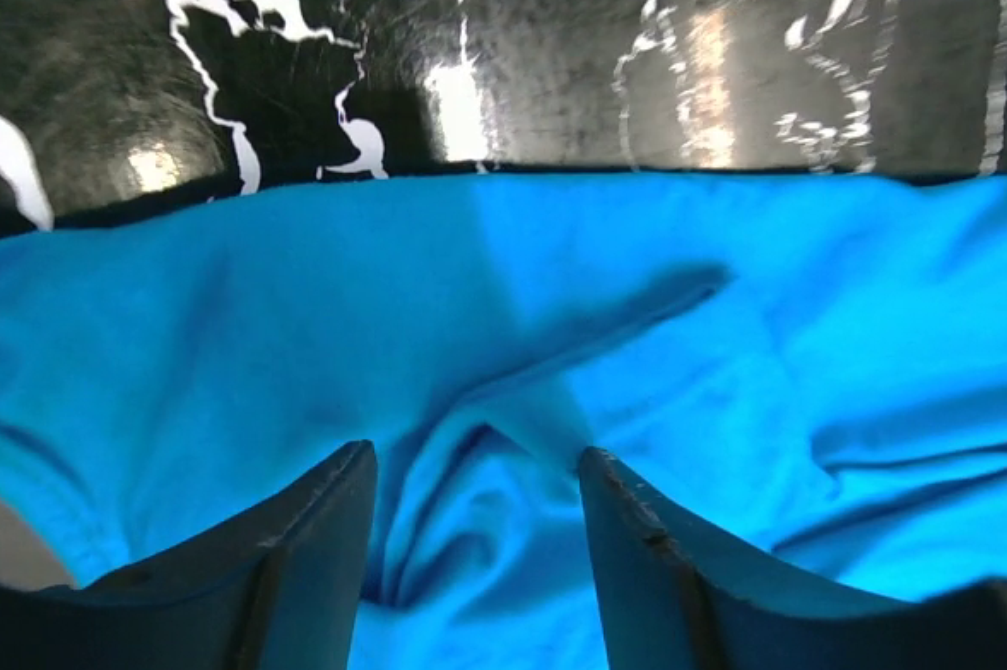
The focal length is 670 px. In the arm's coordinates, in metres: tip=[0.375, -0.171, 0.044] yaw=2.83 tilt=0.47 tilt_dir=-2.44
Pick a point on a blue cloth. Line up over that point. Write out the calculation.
Blue cloth: pixel (144, 378)
Spot straight below the gripper: (462, 429)
Gap right in the picture ≈ -0.066 m
Gap up in the picture ≈ 0.023 m
Picture right, in the arm's axes = (cos(yaw), sin(yaw)) = (cos(2.83), sin(2.83)) = (-0.952, 0.307)
Picture up, in the arm's axes = (-sin(yaw), cos(yaw)) = (-0.307, -0.952)
Move = gap right × picture right + gap up × picture up = -0.066 × (-0.952, 0.307) + 0.023 × (-0.307, -0.952) = (0.056, -0.042) m
Target = tip + move = (0.375, -0.171) + (0.056, -0.042) = (0.431, -0.213) m
Distance to move = √(0.056² + (-0.042)²) = 0.070 m
Lined up before moving (within 0.02 m)? 0.070 ≥ 0.02, so no
